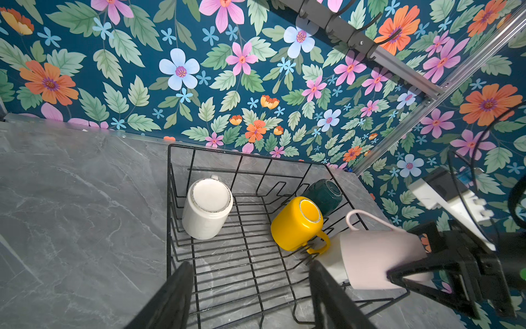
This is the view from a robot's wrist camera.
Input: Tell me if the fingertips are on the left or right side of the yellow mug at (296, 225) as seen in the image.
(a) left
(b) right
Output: (a) left
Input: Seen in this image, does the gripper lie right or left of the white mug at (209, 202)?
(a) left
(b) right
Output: (b) right
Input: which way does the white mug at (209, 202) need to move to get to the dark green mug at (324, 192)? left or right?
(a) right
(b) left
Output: (a) right
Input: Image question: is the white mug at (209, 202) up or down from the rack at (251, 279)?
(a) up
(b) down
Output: (a) up
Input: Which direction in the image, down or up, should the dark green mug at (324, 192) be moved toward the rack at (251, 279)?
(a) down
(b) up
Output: (a) down
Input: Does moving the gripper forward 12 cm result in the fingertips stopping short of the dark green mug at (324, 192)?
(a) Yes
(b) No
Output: (a) Yes
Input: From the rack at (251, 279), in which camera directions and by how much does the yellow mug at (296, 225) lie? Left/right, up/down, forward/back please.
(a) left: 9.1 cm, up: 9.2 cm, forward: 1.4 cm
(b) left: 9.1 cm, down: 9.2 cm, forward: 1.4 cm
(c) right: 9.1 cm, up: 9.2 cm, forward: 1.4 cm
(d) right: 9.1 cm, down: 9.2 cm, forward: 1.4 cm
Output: (c) right: 9.1 cm, up: 9.2 cm, forward: 1.4 cm
